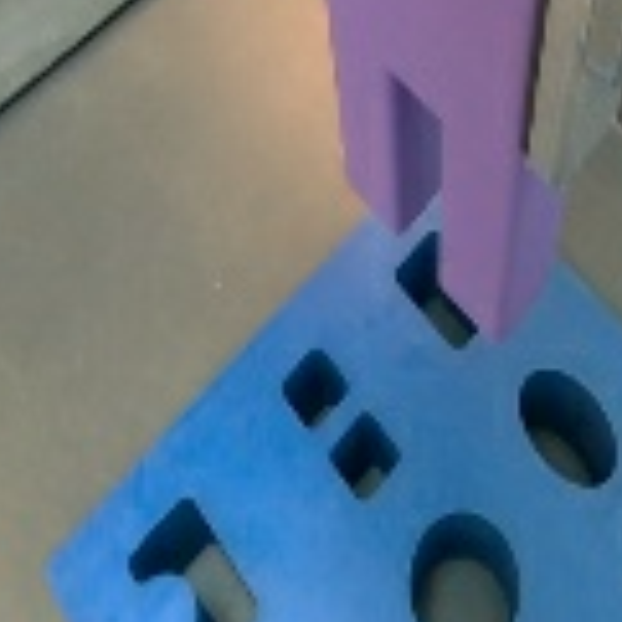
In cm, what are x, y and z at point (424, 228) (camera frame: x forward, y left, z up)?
(37.5, -5.4, 2.9)

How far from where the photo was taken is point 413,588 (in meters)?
0.34

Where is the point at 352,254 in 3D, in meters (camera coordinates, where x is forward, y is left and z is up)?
(0.377, -0.020, 0.020)

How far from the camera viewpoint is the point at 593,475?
1.207 feet

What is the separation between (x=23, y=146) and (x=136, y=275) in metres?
0.11

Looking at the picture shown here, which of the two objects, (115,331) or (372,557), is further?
(115,331)

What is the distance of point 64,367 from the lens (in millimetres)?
434

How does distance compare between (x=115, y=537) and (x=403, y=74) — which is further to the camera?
(x=115, y=537)

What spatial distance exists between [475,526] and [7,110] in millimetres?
342

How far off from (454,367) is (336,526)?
0.07 m

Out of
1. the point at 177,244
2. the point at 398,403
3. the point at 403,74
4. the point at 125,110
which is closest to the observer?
the point at 403,74

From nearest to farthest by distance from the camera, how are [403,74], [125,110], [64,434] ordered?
[403,74]
[64,434]
[125,110]

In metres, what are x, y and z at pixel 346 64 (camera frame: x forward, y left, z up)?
(0.164, -0.008, 0.039)

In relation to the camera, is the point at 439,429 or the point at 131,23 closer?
the point at 439,429

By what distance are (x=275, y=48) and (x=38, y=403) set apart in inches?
8.11

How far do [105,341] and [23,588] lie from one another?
9.6 cm

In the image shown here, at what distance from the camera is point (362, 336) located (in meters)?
0.36

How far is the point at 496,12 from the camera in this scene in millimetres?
114

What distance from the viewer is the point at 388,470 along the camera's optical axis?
0.37m

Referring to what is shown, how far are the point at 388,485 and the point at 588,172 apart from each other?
0.633 ft

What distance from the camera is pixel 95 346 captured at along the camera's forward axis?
435mm

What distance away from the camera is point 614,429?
1.080 ft

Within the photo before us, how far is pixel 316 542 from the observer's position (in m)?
0.33
